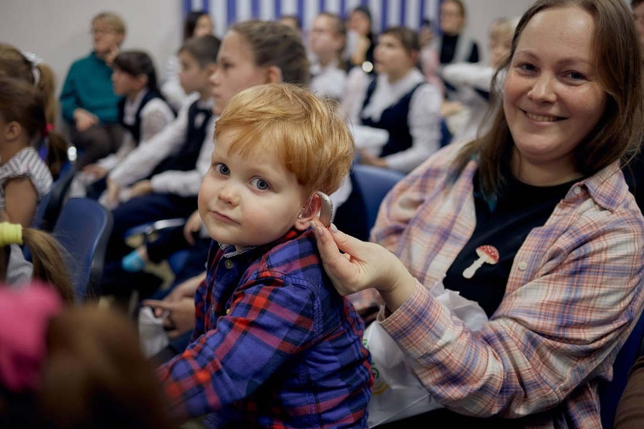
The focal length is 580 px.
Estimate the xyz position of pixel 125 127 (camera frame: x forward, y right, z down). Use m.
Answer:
(3.42, -1.15, -0.51)

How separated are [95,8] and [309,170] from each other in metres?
3.86

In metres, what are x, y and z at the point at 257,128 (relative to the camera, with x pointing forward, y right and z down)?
(0.91, -0.10, -0.13)

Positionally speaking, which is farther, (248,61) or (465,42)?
(465,42)

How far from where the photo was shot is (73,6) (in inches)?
143

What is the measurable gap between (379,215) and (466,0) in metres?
6.62

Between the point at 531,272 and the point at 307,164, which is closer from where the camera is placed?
the point at 307,164

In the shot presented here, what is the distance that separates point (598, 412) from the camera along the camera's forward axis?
1189 mm

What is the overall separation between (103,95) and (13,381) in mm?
2953

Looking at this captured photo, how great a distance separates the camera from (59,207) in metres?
1.83

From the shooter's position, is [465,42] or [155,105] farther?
[465,42]

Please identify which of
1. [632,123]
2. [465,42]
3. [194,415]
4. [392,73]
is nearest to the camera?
[194,415]

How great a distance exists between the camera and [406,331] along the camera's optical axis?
1.06m

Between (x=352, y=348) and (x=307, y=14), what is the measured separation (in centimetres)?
643

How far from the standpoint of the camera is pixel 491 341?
1138mm

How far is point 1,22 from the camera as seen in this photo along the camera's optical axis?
2.80 meters

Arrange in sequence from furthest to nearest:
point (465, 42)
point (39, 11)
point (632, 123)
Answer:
point (465, 42) > point (39, 11) > point (632, 123)

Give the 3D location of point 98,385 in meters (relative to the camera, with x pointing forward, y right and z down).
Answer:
(0.44, -0.17, 0.13)

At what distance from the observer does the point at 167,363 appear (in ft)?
2.68

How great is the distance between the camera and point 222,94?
191 centimetres

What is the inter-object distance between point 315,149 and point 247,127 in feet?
0.38

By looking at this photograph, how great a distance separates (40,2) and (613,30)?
3.03 metres

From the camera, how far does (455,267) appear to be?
1.34m
